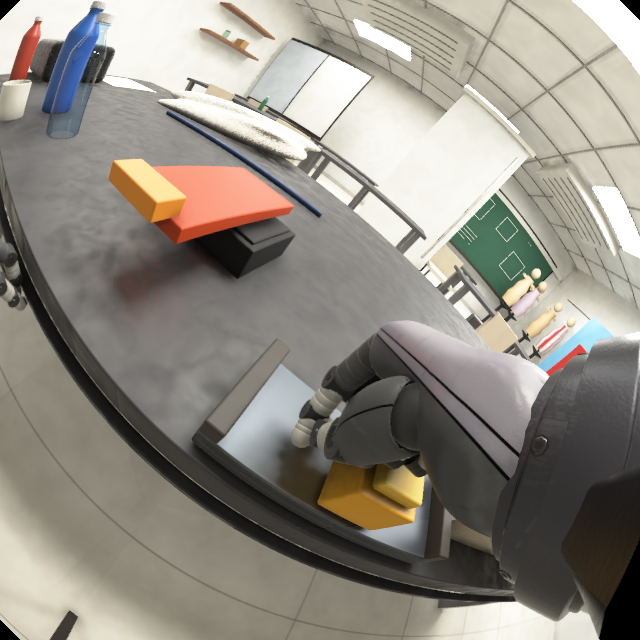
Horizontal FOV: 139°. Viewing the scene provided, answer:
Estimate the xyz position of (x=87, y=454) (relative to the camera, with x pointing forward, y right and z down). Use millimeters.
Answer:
(500, -699, 405)

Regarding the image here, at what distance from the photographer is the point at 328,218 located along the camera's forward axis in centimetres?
64.1

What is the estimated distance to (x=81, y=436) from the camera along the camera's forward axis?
0.518 meters

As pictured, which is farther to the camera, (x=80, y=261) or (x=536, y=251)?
(x=536, y=251)

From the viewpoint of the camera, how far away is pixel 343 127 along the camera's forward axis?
5380mm

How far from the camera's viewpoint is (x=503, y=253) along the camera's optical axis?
17.430 ft

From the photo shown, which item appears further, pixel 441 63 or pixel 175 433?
pixel 441 63

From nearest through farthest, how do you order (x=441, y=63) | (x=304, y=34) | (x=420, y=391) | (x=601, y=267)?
(x=420, y=391), (x=441, y=63), (x=601, y=267), (x=304, y=34)

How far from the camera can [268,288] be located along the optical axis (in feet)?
0.976

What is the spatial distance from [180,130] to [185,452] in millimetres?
732

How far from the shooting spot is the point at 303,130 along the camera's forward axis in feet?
14.958

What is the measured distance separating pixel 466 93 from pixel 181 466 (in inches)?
179.07

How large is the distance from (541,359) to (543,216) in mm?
3577

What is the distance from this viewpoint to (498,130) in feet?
8.115

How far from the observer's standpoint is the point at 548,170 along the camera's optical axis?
8.767 feet

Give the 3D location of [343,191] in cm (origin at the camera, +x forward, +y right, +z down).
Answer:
(601.8, 58.4, -319.1)

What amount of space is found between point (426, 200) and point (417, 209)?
19.7cm

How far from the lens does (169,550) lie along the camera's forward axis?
0.471 metres

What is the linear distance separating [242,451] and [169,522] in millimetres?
775

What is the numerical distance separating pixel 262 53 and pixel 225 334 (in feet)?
22.529

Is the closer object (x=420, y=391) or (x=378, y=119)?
(x=420, y=391)

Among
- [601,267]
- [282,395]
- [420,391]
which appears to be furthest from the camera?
[601,267]

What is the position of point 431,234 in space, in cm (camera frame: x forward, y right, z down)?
(355.7, 166.0, -127.3)
